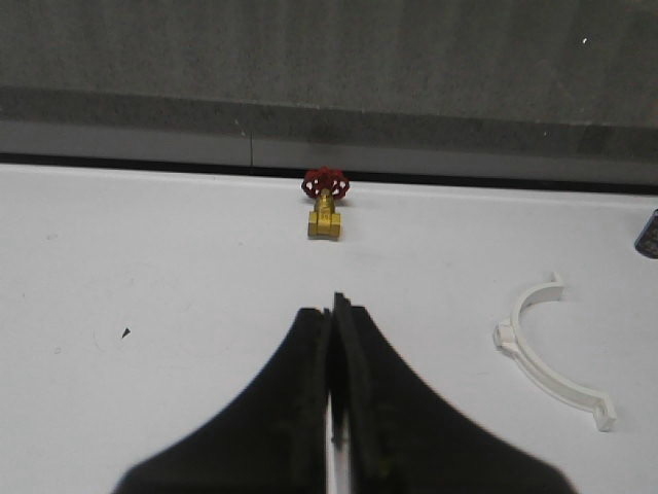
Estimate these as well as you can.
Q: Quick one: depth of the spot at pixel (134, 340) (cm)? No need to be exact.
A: Roughly 42 centimetres from the viewpoint.
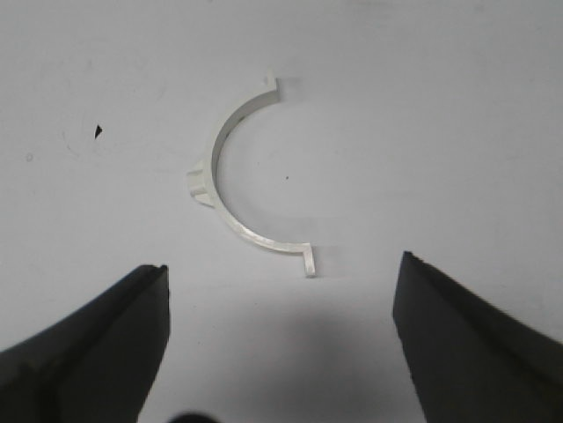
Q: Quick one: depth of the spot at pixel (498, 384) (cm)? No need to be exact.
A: Roughly 7 centimetres from the viewpoint.
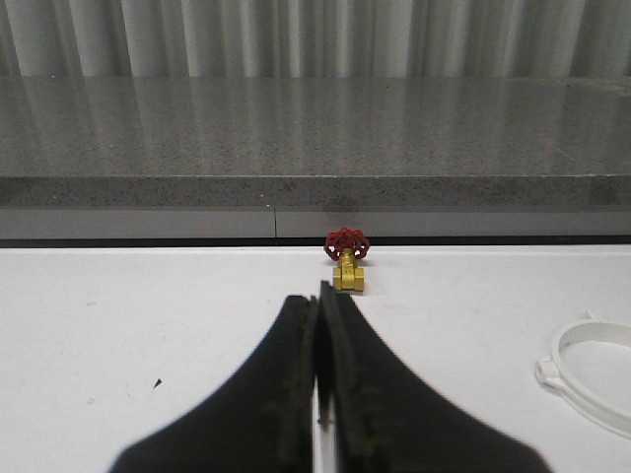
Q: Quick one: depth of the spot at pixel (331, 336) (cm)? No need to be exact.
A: Roughly 10 centimetres from the viewpoint.
